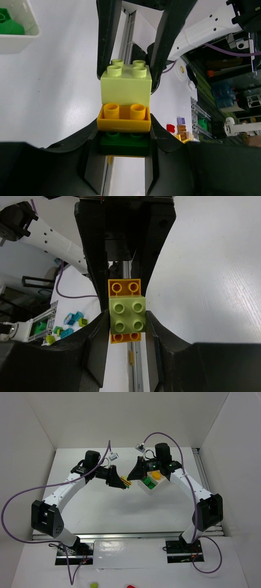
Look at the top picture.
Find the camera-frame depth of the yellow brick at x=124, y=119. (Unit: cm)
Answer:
Approximately 10.2 cm.
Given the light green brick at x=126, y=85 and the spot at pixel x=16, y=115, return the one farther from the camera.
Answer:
The spot at pixel x=16, y=115.
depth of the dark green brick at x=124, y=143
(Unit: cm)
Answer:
Approximately 10.4 cm.
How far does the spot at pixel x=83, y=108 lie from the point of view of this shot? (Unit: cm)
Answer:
Approximately 40.9 cm.
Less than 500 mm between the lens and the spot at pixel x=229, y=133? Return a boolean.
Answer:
False
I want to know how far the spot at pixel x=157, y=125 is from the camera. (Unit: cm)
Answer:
Approximately 11.1 cm.
